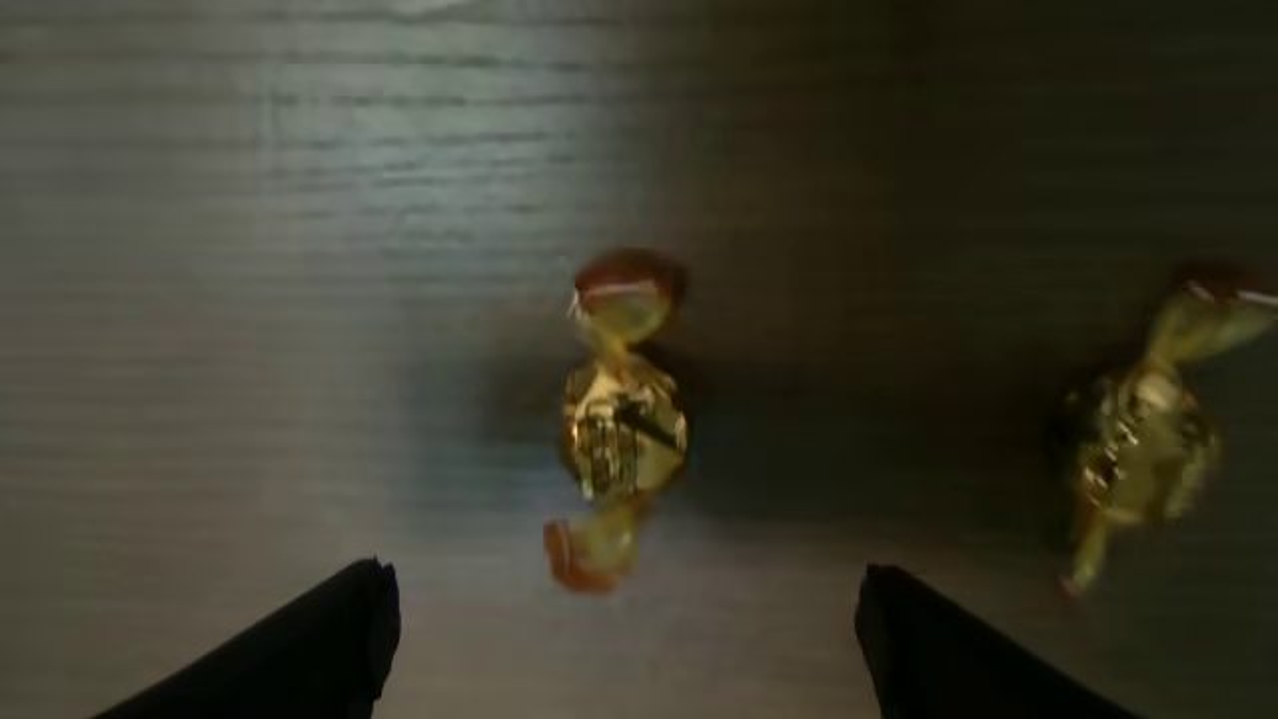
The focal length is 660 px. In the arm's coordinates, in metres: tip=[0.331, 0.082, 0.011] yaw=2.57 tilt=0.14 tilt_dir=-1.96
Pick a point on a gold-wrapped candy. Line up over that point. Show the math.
Gold-wrapped candy: pixel (620, 430)
Spot straight below the gripper: (641, 510)
Gap right in the image ≈ -0.004 m
Gap up in the image ≈ 0.015 m
Image right, in the arm's axes = (cos(yaw), sin(yaw)) = (cos(2.57), sin(2.57)) = (-0.841, 0.541)
Image up, in the arm's axes = (-sin(yaw), cos(yaw)) = (-0.541, -0.841)
Move = gap right × image right + gap up × image up = -0.004 × (-0.841, 0.541) + 0.015 × (-0.541, -0.841) = (-0.005, -0.015) m
Target = tip + move = (0.331, 0.082) + (-0.005, -0.015) = (0.326, 0.067) m
Length of the move = √((-0.005)² + (-0.015)²) = 0.016 m
Lined up to begin with (within 0.02 m)? 0.016 < 0.02, so yes
